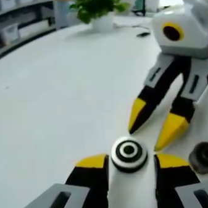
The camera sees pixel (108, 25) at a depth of 27.1 in.
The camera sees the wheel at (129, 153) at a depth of 5.4 in.
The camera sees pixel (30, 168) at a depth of 5.9 in.
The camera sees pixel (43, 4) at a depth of 72.5 in.
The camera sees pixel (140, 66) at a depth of 12.7 in.
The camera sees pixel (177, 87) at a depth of 9.5 in.
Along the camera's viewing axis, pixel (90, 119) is 8.3 in out.
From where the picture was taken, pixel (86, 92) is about 10.4 in away.
